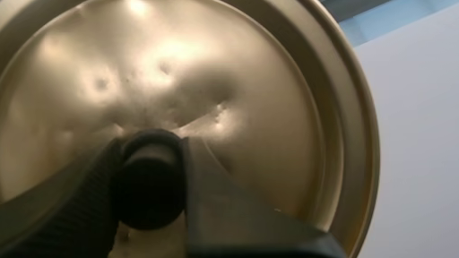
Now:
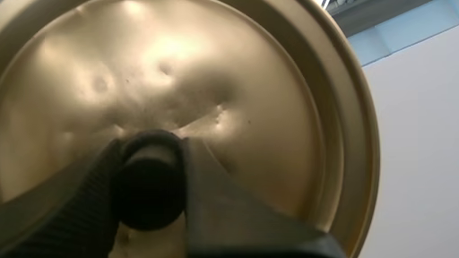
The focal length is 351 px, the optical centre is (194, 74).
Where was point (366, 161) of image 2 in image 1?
moved
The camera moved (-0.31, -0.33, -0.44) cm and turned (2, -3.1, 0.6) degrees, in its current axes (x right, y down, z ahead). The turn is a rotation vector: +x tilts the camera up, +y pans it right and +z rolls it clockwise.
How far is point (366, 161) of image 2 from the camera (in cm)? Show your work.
Same point in image 1: it moved, so can't triangulate
Depth ≈ 13.4 cm
